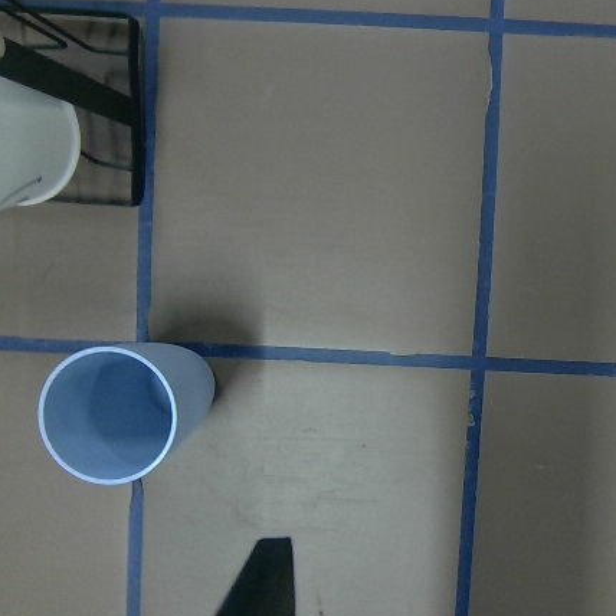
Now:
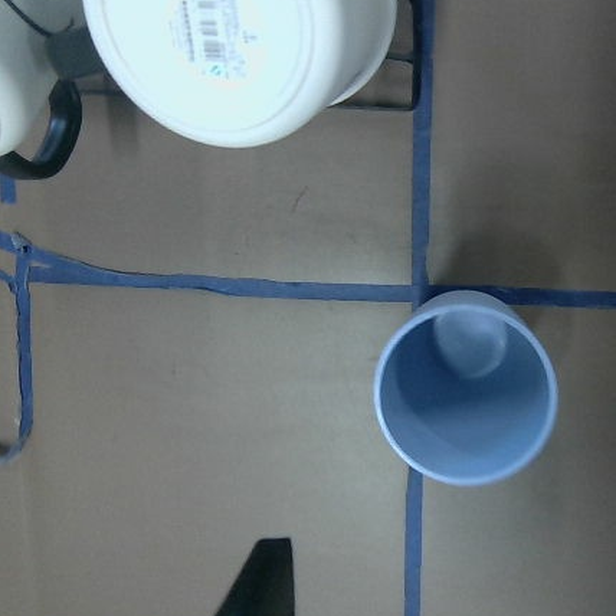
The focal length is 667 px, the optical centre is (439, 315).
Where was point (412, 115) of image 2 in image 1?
[138, 210]
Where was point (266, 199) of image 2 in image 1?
[21, 272]
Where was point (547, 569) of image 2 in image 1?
hidden
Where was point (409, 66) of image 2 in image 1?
[129, 174]
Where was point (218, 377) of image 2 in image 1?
out of view
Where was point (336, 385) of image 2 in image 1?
hidden
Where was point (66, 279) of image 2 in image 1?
out of view
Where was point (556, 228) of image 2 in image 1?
[249, 297]
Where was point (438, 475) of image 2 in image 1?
[94, 480]
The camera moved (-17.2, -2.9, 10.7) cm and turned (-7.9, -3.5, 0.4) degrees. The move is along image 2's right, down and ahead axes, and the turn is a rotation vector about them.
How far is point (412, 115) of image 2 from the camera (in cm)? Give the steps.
In image 1: (138, 210)
Lens distortion: small
With the camera's turn undone = (138, 210) rotated by (7.9, 3.5, -0.4) degrees = (176, 119)
Parallax in x = 176 - 412 = -236 px
Pixels from centre = 176 - 439 = -263 px
Depth = (focal length * move right - pixels from centre * move ahead) / parallax = (667 * (-17.2) - (-263) * 10.7) / (-236) = (-11472.4 - (-2814.1)) / (-236) = -8658.3 / (-236) = 36.7 cm
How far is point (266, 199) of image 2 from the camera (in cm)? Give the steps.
In image 1: (21, 272)
Lens distortion: small
With the camera's turn undone = (21, 272) rotated by (7.9, 3.5, -0.4) degrees = (68, 184)
Parallax in x = 68 - 266 = -198 px
Pixels from centre = 68 - 439 = -371 px
Depth = (focal length * move right - pixels from centre * move ahead) / parallax = (667 * (-17.2) - (-371) * 10.7) / (-198) = (-11472.4 - (-3969.7)) / (-198) = -7502.7 / (-198) = 37.9 cm
